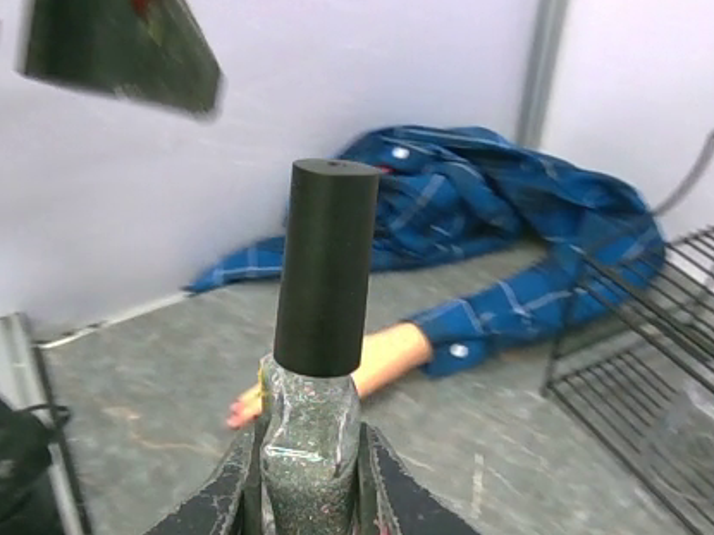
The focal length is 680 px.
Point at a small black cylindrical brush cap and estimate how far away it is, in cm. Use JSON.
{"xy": [332, 202], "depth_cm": 10.7}
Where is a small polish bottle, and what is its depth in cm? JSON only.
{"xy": [310, 394], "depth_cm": 11.9}
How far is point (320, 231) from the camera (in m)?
0.109
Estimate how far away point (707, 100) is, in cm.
71.9
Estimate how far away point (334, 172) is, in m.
0.107
